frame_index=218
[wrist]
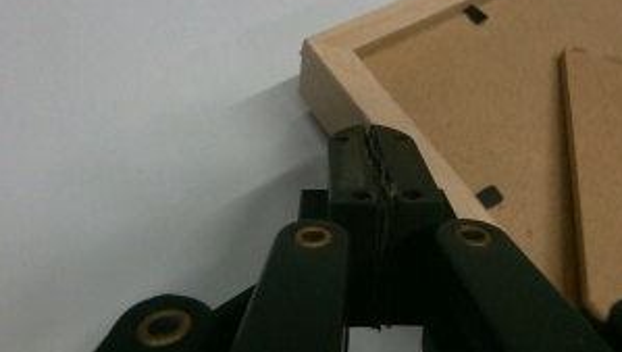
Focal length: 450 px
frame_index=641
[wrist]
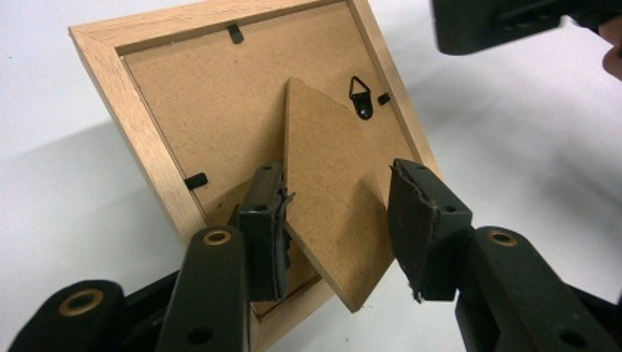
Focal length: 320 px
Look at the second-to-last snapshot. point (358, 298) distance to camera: 7.4 cm
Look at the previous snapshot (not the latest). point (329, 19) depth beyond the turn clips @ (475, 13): 4.0 cm
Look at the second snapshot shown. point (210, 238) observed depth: 6.8 cm
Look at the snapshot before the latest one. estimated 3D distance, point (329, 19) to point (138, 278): 10.4 cm
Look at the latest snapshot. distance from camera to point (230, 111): 10.7 cm
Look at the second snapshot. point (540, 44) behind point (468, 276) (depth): 25.6 cm
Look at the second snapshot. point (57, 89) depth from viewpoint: 17.3 cm
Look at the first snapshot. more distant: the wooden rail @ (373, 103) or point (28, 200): Point (28, 200)
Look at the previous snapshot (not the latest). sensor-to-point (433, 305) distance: 7.0 cm
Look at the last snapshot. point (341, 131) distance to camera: 11.3 cm
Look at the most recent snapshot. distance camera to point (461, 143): 22.2 cm
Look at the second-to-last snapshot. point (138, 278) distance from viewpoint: 11.5 cm
